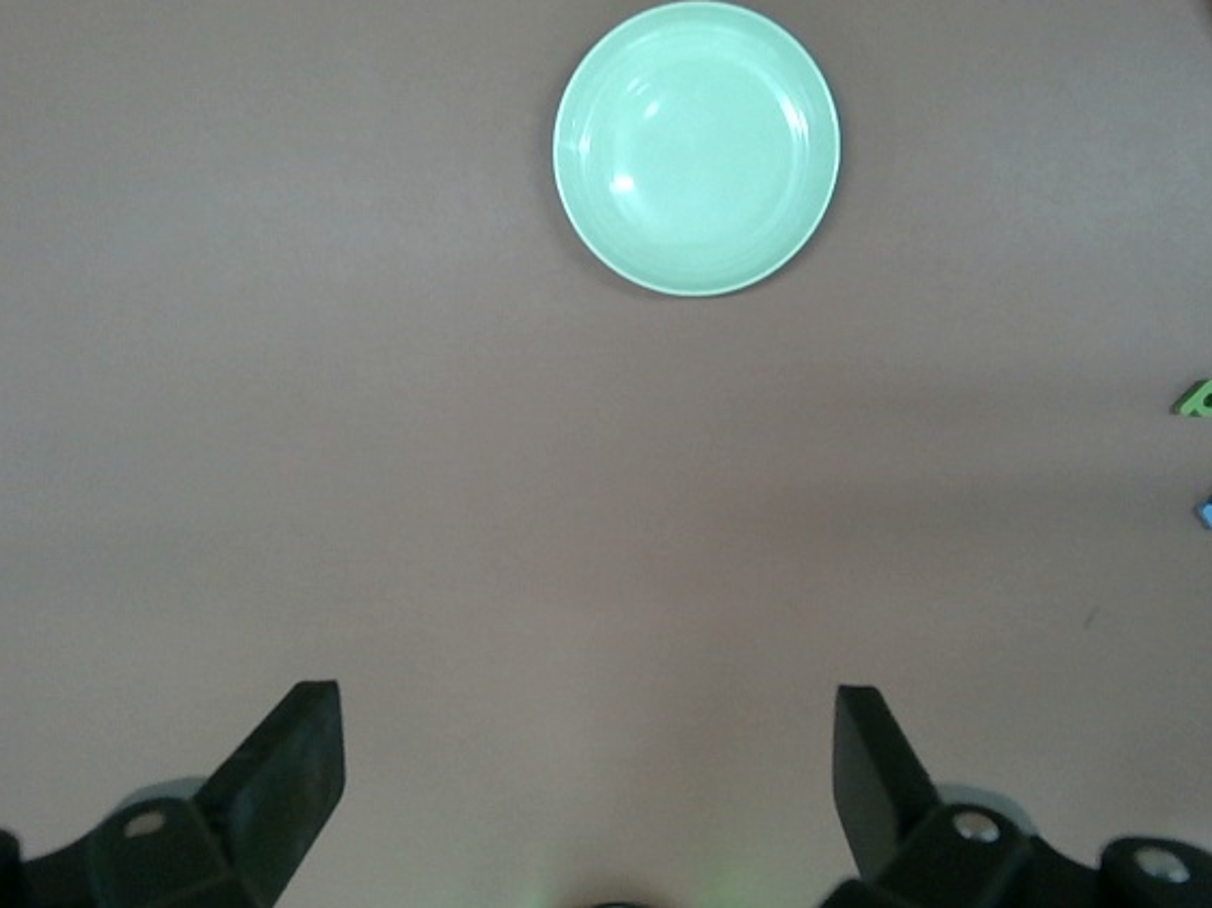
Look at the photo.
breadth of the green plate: 20 cm
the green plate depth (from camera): 60 cm
